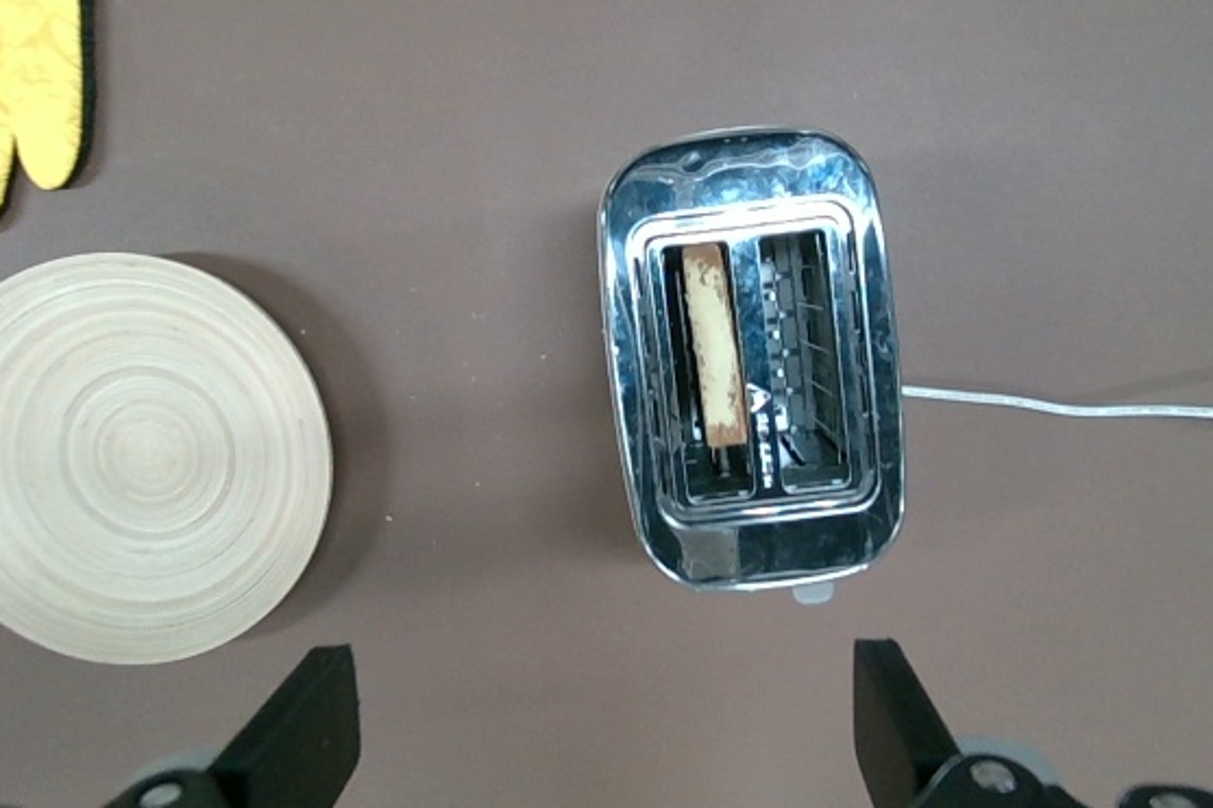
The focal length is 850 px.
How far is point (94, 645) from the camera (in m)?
0.633
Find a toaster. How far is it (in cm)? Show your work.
Location: (752, 345)
Edges: (732, 132), (773, 585)
Apparent span = √((773 - 732)² + (585 - 132)²) = 455 px
Physical span ≈ 24.6 cm
Depth = focal length × physical span / apparent span = 850 × 24.6 / 455 = 46.0 cm
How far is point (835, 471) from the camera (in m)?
0.472
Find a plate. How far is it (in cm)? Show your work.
Location: (146, 456)
Edges: (145, 258), (145, 663)
Apparent span = 663 - 258 = 405 px
Physical span ≈ 30.5 cm
Depth = focal length × physical span / apparent span = 850 × 30.5 / 405 = 64.0 cm
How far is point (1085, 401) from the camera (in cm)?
63.1
